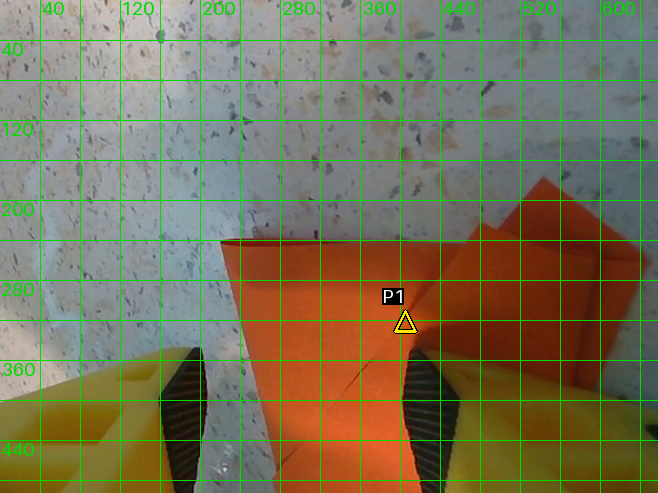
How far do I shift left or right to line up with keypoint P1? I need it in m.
Right by 0.017 m.
